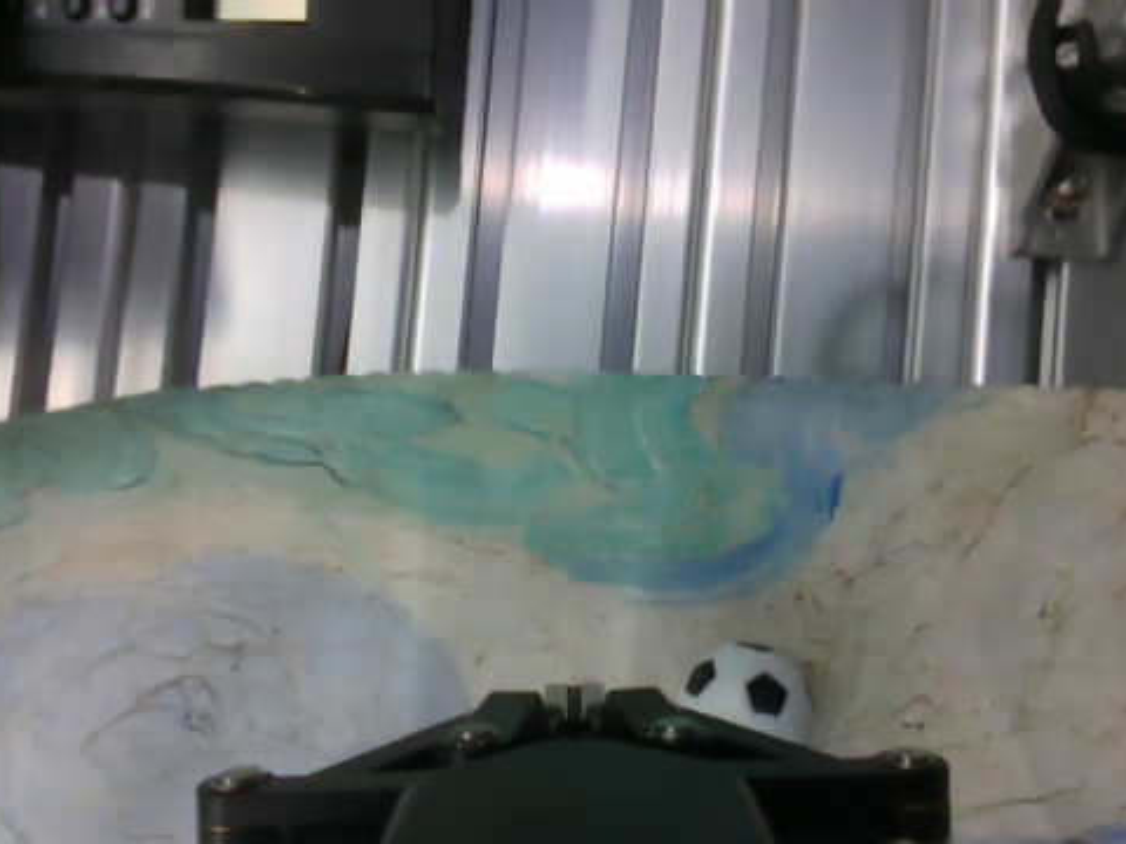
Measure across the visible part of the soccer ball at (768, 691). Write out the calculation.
Actual size ≈ 3.0 cm
Opposite edges: (695, 667), (813, 706)
Size in pixels = √((813 - 695)² + (706 - 667)²) = 124 px
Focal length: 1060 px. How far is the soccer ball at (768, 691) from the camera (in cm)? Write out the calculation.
Distance from the camera = focal length × actual size / size in pixels = 1060 × 3.0 / 124 = 25.6 cm
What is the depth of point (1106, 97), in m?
0.26
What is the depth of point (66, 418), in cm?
27.7
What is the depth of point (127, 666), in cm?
28.1
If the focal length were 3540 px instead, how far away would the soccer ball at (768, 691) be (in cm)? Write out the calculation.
Distance from the camera = focal length × actual size / size in pixels = 3540 × 3.0 / 124 = 85.6 cm
